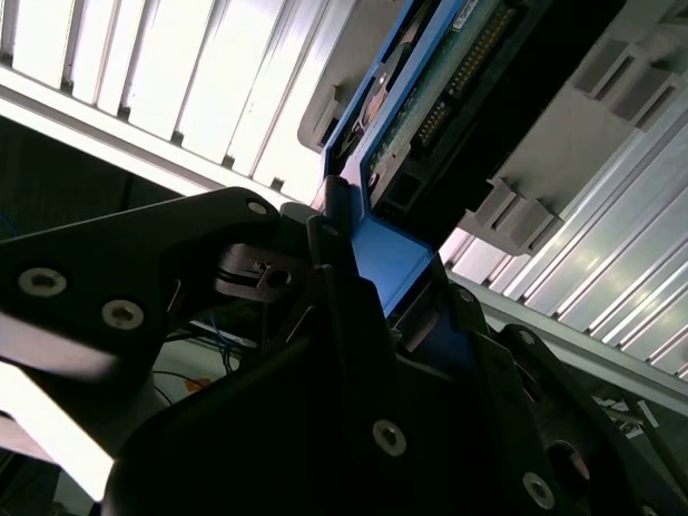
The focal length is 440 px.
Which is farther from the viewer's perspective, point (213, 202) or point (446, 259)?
point (446, 259)

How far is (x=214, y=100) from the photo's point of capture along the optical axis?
0.31m

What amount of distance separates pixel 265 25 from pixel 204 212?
23.0 centimetres

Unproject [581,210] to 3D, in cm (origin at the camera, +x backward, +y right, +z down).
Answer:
(-34.8, 18.8, -3.8)

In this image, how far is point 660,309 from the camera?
15.70 inches

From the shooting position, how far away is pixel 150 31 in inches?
11.21

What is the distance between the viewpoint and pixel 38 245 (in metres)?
0.07

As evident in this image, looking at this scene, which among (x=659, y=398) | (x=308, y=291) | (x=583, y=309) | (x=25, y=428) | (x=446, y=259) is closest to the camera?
(x=25, y=428)

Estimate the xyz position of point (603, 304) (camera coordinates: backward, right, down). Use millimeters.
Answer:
(-397, 235, 42)

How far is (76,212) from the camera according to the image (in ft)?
4.24

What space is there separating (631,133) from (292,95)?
24.6cm

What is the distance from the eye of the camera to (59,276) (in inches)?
2.77

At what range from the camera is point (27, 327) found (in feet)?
0.21

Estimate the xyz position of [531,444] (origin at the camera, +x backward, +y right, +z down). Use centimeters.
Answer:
(-7.7, 3.3, 3.3)

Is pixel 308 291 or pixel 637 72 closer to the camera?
pixel 308 291

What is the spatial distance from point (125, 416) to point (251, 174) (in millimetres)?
286

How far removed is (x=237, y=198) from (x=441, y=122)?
56mm

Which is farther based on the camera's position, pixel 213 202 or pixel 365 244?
pixel 365 244

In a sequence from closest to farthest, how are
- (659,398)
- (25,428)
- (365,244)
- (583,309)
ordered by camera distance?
(25,428), (365,244), (583,309), (659,398)

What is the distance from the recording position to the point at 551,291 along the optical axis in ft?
1.28

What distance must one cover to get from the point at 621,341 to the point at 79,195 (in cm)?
136.1

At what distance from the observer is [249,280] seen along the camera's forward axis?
0.11m

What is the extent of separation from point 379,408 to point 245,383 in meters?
0.02
